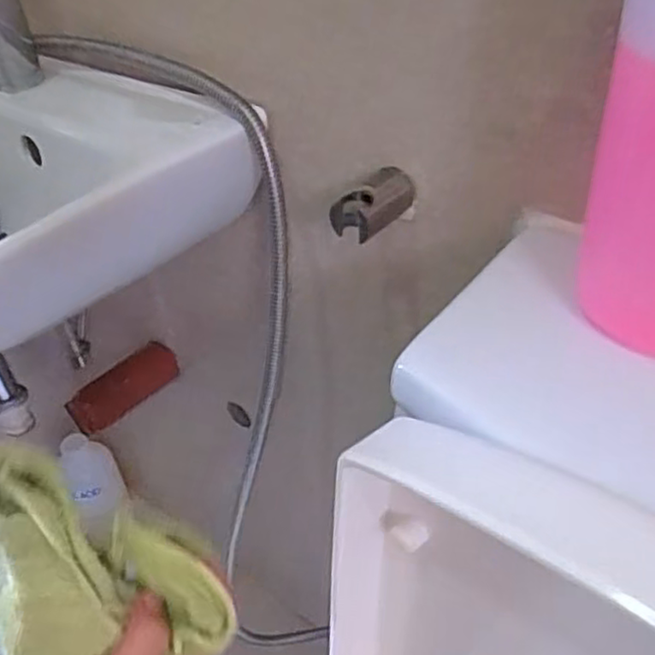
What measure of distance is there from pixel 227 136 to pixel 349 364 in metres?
0.232

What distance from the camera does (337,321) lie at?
58.4cm

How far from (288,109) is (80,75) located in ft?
0.740

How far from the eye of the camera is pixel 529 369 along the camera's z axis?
31.1cm

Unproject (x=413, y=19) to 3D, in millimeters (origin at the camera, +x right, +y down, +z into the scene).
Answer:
(50, -179, 394)

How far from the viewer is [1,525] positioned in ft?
1.076

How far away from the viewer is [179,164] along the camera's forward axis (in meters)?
0.461

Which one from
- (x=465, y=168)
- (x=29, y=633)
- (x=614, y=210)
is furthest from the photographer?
(x=465, y=168)

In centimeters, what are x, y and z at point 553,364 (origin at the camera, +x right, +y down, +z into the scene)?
(10.3, 1.7, 30.9)

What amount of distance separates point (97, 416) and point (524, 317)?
1.946 ft

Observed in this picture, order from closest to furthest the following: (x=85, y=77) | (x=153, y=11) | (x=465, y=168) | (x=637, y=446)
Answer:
(x=637, y=446) < (x=465, y=168) < (x=153, y=11) < (x=85, y=77)

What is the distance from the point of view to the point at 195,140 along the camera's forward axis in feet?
1.566

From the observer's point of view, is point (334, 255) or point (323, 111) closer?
point (323, 111)

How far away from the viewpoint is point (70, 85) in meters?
0.591

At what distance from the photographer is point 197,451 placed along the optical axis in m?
0.873

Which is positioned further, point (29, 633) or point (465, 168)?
point (465, 168)

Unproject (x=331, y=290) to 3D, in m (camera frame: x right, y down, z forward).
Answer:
(0.003, -0.031, 0.572)

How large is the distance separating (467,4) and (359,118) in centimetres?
11.1

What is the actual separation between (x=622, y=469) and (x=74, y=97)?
50.8 centimetres

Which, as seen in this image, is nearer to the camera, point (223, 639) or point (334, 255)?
point (223, 639)

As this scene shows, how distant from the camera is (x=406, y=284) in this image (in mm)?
523

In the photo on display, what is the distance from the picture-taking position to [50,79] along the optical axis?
59.5cm

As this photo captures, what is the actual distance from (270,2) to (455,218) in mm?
192
